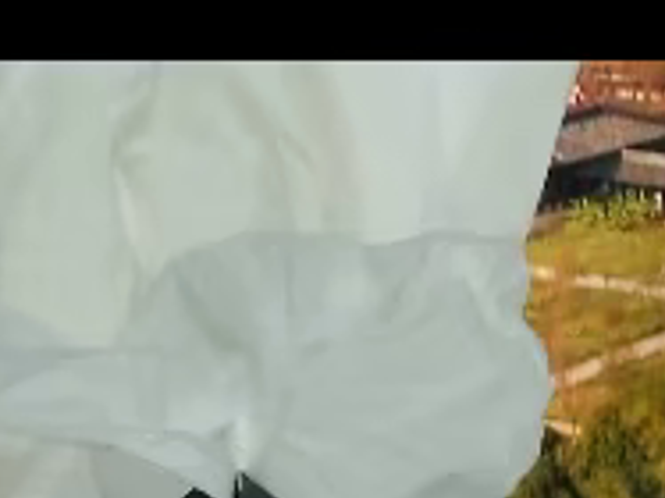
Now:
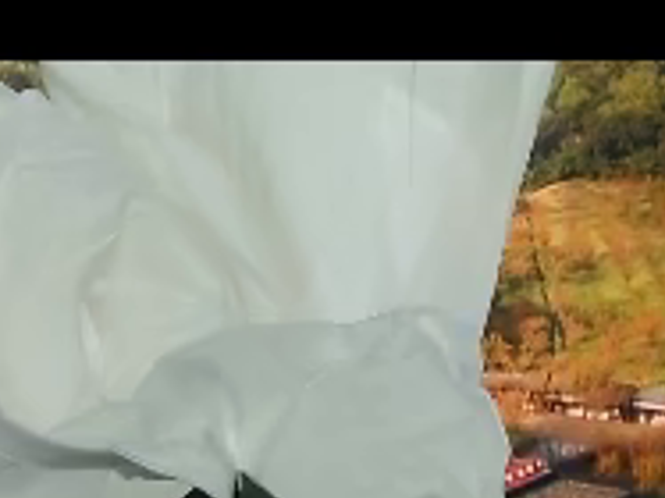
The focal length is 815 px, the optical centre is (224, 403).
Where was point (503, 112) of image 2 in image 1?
out of view
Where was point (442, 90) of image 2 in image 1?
out of view
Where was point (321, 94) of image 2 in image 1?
out of view
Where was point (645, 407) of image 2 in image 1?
out of view
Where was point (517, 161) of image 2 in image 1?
out of view
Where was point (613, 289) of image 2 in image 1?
out of view
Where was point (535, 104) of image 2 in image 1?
out of view
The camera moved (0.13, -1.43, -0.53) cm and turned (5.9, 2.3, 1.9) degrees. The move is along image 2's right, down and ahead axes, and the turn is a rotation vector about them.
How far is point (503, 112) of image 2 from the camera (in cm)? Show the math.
Match in image 1: out of view, so can't triangulate
Depth by eye ≈ 41.7 cm
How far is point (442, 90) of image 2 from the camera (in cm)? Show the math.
Match in image 1: out of view, so can't triangulate
Depth by eye ≈ 41.9 cm
